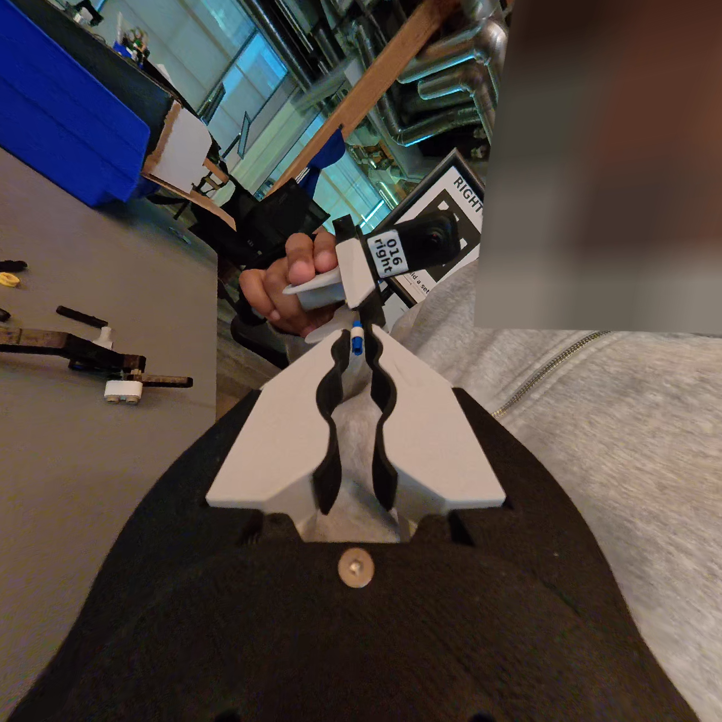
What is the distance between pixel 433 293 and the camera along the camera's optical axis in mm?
363

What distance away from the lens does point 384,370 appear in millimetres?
104

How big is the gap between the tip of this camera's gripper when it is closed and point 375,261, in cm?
16.3

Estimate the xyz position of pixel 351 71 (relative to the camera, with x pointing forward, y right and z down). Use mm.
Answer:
(3356, -110, -3206)

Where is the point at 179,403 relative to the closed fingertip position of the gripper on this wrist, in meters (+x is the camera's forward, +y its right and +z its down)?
(0.041, -0.116, 0.042)

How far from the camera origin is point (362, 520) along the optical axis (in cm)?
18.9

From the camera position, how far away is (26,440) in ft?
0.388

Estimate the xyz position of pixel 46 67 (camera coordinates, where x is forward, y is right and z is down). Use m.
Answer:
(0.250, -0.260, -0.242)

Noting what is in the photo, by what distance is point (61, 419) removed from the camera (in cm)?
13.4

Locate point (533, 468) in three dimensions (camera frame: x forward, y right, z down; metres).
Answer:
(0.071, 0.040, 0.025)

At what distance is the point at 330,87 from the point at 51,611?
5.087 m

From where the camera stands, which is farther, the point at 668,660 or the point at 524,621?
the point at 668,660

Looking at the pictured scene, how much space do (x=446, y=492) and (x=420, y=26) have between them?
332.9cm

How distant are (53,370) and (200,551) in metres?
0.155

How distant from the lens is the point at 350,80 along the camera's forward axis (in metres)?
3.413

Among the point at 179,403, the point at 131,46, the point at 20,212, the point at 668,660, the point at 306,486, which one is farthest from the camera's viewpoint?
the point at 131,46

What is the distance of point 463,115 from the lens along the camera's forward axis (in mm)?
2770

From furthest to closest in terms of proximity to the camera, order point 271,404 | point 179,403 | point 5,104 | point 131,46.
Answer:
point 131,46 → point 5,104 → point 179,403 → point 271,404

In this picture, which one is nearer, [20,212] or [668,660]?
[668,660]

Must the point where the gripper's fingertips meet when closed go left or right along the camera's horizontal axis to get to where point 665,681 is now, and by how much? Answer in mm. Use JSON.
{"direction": "right", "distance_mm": 42}

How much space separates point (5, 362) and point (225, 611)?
0.168 meters

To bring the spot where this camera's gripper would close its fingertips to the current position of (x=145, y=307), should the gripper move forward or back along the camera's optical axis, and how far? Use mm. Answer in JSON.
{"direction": "forward", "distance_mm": 97}

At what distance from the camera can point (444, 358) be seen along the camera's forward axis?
0.285 metres

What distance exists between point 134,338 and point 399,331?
27.8 centimetres

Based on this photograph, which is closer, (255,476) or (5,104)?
(255,476)

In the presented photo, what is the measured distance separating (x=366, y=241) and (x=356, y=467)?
0.658ft

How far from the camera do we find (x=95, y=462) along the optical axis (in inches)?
5.14
